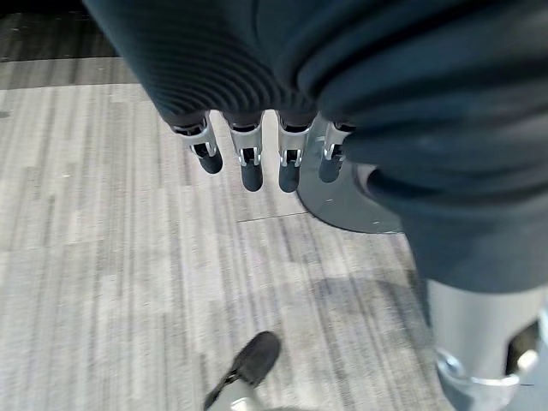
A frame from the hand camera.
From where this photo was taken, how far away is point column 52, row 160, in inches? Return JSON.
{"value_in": 25.0}
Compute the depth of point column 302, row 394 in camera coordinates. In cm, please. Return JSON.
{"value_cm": 50.6}
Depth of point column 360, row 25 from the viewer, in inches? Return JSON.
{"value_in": 1.7}
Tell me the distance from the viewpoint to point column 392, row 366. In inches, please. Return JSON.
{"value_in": 21.5}
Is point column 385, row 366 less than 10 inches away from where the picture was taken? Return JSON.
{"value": false}
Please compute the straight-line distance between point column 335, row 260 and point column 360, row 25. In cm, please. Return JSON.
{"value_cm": 60.3}
